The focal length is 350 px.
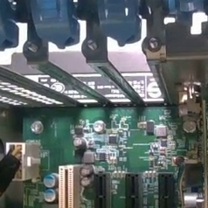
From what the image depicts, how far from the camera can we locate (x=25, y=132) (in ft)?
0.79

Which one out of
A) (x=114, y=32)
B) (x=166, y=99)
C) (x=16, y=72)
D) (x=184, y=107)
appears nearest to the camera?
(x=114, y=32)

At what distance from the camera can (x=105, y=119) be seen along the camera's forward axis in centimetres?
22.9

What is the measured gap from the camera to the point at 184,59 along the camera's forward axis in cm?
11.4

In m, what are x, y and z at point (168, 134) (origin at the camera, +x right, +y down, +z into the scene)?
(0.041, 0.019, 0.218)

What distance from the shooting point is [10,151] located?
8.13 inches

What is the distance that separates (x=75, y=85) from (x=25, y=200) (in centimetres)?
10.4

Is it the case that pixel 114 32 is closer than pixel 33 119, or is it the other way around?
pixel 114 32

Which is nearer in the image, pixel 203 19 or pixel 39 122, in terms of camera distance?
pixel 203 19

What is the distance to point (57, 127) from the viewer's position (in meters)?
0.23

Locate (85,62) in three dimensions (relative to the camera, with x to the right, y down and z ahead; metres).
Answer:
(-0.006, -0.015, 0.131)

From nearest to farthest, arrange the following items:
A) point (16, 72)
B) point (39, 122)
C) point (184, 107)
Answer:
point (16, 72) < point (184, 107) < point (39, 122)

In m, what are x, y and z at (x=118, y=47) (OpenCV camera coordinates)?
(0.005, -0.018, 0.118)

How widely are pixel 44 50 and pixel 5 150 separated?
12.7cm

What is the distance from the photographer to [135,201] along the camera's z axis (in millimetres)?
212

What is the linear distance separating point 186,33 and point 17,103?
133 millimetres

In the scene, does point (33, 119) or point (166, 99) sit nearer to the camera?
point (166, 99)

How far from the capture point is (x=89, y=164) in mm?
226

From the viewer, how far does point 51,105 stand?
230mm

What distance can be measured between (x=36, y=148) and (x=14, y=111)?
0.03 metres

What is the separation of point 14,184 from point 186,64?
0.513ft

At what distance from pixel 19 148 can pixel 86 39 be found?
4.50 inches

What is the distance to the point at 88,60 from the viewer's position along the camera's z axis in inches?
4.80
